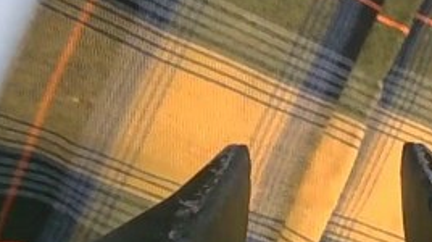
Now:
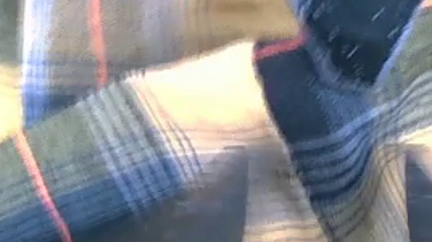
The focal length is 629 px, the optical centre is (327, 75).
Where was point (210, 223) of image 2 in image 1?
on the gripper
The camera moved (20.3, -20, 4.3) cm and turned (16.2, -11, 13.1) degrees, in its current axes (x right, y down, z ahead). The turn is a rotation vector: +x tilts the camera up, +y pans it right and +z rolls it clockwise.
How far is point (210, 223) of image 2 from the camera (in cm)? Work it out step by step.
In image 1: it moves with the camera, so can't triangulate
Depth by eye ≈ 9.6 cm
